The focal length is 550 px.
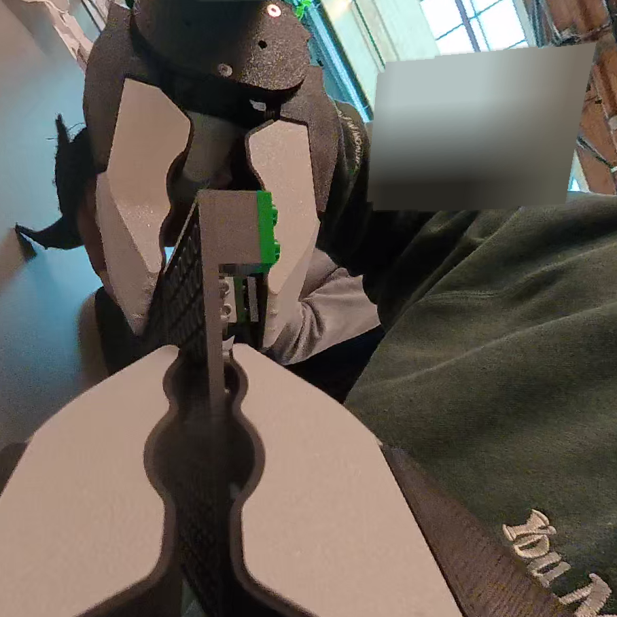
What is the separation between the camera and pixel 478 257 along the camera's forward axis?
0.377 metres

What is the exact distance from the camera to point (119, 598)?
60mm

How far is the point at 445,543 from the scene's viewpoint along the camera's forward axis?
0.255 feet

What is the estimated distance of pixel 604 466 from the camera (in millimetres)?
223

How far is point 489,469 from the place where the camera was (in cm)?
23.7

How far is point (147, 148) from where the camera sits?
0.645ft

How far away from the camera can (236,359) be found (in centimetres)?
11.7

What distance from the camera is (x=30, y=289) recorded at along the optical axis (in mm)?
282
